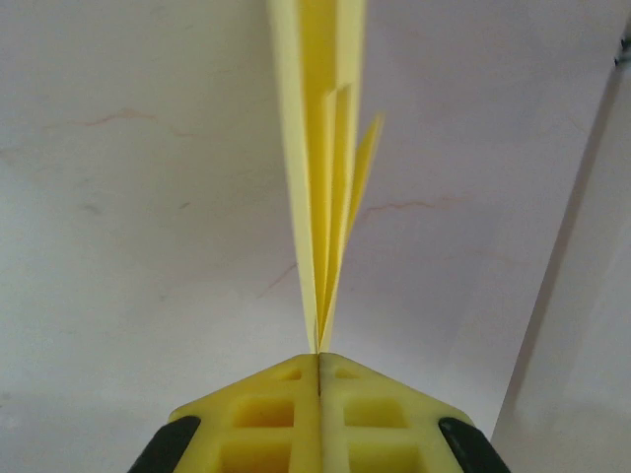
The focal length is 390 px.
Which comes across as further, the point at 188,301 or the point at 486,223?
the point at 486,223

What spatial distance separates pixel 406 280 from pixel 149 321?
0.557 feet

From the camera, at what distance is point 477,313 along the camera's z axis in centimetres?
33.5

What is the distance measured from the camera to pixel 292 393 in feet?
0.236

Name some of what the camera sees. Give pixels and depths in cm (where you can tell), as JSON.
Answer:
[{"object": "pale tabletop", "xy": [129, 197], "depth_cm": 15.4}, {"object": "plane", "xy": [320, 148]}]

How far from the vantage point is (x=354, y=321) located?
242 mm

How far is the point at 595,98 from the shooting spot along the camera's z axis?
1.384 ft

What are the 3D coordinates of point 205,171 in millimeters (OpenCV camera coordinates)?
(-48, -29, 172)

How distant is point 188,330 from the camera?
177mm

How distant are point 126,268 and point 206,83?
0.279 ft

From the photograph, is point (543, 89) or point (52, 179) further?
point (543, 89)

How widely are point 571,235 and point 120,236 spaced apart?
0.478 metres

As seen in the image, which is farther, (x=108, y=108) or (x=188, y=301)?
(x=188, y=301)

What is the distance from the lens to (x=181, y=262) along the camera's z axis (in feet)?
0.561

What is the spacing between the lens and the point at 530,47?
1.066 ft

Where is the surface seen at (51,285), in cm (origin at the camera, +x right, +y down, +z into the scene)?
(-9.7, 1.8, 14.2)

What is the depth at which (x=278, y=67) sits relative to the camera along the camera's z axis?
18.6 centimetres
